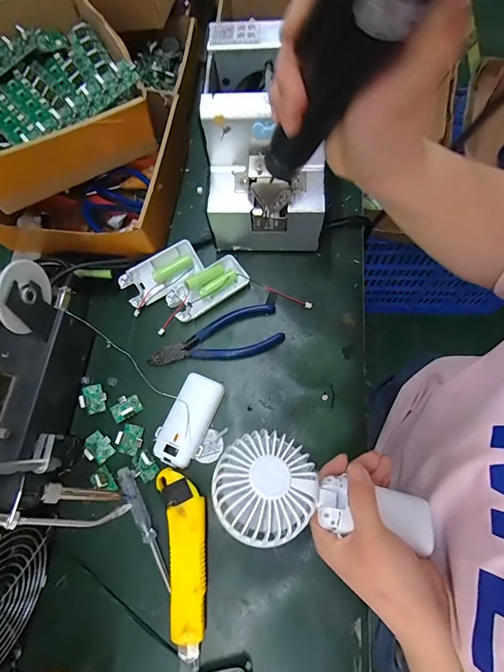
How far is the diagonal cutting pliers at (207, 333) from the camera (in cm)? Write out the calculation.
Edges: (158, 351), (274, 313)
Real span across the view ≈ 13.6 cm
Span in the image = √((274 - 158)² + (351 - 313)²) = 122 px
Focal length ≈ 360 px
Distance from the camera = focal length × real span / span in the image = 360 × 13.6 / 122 = 40.1 cm
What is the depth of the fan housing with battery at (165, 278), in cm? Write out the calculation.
Edges: (129, 302), (197, 254)
Real span across the view ≈ 9.8 cm
Span in the image = √((197 - 129)² + (302 - 254)²) = 83 px
Distance from the camera = focal length × real span / span in the image = 360 × 9.8 / 83 = 42.5 cm
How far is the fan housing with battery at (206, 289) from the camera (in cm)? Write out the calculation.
Edges: (168, 306), (238, 262)
Real span across the view ≈ 9.6 cm
Span in the image = √((238 - 168)² + (306 - 262)²) = 83 px
Distance from the camera = focal length × real span / span in the image = 360 × 9.6 / 83 = 41.6 cm
